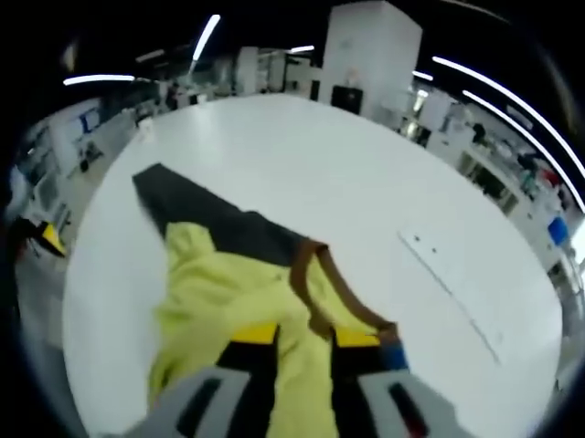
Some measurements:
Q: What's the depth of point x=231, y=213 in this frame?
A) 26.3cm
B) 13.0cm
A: A)
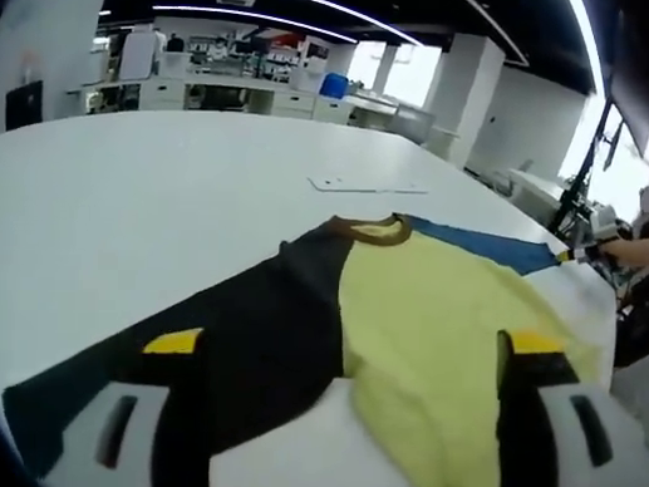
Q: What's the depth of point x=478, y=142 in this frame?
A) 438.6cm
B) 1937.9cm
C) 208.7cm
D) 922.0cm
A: A)
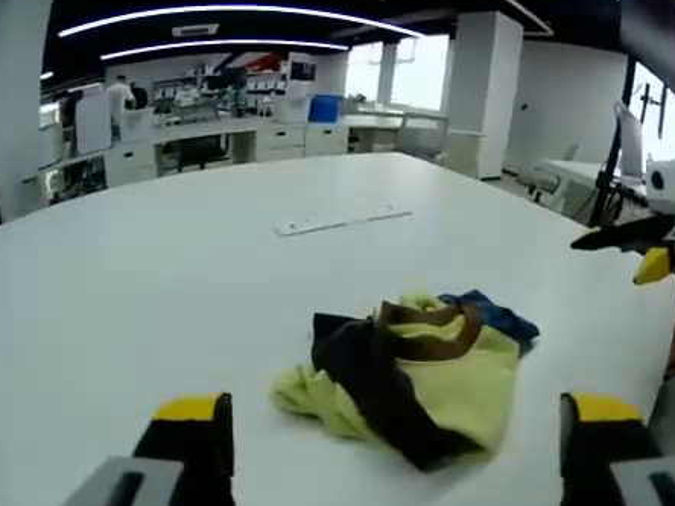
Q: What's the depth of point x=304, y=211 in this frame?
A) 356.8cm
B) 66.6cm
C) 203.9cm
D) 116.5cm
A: B)
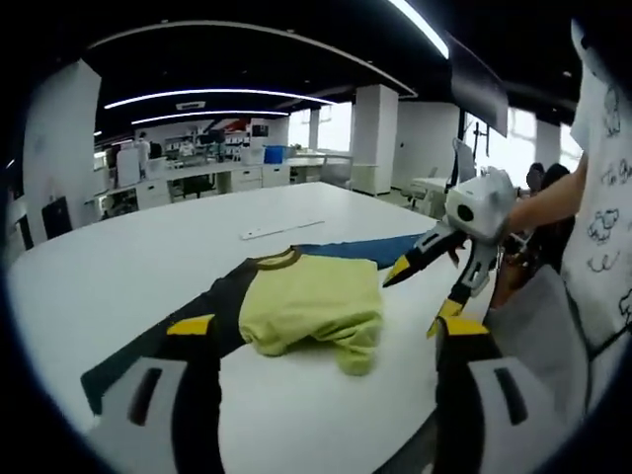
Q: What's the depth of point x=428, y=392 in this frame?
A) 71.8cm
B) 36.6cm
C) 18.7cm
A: C)
